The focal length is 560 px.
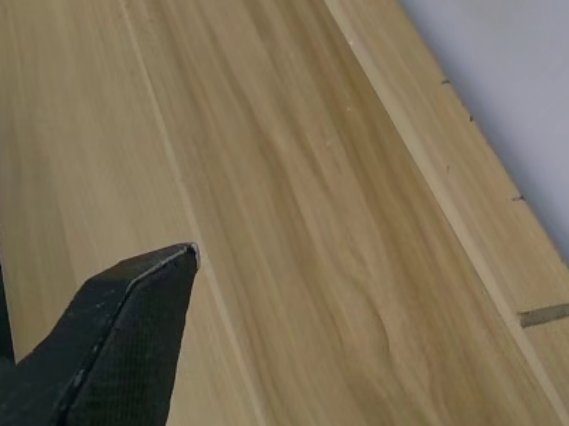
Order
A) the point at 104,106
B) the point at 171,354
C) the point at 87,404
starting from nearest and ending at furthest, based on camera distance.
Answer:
the point at 87,404, the point at 171,354, the point at 104,106

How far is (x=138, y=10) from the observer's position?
40.8 cm

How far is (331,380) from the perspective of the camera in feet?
0.924

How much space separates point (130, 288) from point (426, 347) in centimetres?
24.2

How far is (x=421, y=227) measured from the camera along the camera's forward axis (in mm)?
334

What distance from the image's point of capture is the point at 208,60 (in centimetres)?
39.4

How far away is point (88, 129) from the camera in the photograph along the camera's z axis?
0.356 metres

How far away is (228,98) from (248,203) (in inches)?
3.30

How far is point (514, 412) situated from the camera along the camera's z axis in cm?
26.9

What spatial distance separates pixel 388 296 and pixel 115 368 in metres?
0.254

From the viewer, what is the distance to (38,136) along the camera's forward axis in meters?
0.351

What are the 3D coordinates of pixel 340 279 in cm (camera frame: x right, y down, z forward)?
(3.3, 3.8, 31.5)

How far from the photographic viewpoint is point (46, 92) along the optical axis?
36.8 centimetres

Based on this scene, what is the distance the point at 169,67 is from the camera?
0.386m

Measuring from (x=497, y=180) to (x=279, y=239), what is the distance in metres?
0.148

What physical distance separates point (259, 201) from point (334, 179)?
51mm

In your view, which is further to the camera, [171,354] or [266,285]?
[266,285]

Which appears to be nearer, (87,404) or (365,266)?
(87,404)

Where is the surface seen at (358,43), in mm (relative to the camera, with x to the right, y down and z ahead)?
(57, -130, 414)

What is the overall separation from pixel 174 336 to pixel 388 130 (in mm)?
303

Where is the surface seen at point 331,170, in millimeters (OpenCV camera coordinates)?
(32, -28, 357)

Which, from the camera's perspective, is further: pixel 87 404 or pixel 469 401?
pixel 469 401

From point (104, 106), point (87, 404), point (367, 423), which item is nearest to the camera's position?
point (87, 404)
